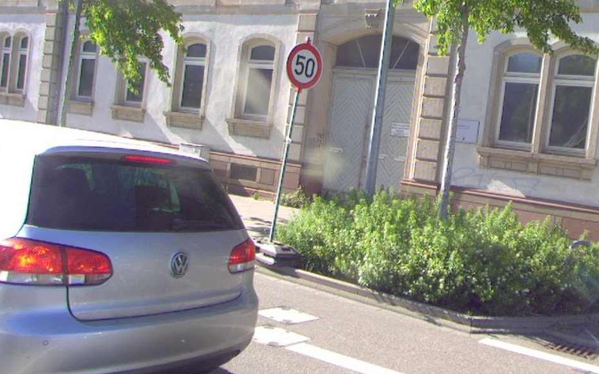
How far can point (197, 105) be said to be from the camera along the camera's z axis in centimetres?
1775

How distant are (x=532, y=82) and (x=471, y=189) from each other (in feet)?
7.74

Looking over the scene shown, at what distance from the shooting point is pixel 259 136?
628 inches

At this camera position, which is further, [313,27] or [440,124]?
[313,27]

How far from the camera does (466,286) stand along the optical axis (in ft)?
22.9

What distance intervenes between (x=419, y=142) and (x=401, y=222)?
5434 mm

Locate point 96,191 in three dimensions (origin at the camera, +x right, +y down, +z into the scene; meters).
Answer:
(-0.95, 0.02, 3.19)

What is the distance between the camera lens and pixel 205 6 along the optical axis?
1716cm

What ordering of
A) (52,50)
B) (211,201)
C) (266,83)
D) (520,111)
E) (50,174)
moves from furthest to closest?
(52,50) → (266,83) → (520,111) → (211,201) → (50,174)

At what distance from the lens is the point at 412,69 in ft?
45.2

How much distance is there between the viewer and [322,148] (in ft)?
49.5

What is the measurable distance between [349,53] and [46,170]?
12.6 meters

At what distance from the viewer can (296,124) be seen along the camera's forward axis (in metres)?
15.1

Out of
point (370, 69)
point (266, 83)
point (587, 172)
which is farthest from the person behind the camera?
point (266, 83)

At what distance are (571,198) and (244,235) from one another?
887 centimetres

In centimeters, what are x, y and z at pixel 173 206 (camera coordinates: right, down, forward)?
(-64, 10, 345)

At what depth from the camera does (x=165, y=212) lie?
3231 mm

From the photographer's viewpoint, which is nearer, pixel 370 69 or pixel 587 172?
pixel 587 172

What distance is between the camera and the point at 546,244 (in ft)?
24.8

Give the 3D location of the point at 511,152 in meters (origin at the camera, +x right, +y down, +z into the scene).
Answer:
(4.05, -0.62, 11.60)

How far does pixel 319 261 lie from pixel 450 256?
1922mm

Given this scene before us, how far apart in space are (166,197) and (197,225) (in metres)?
0.21

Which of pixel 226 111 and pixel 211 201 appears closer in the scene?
pixel 211 201
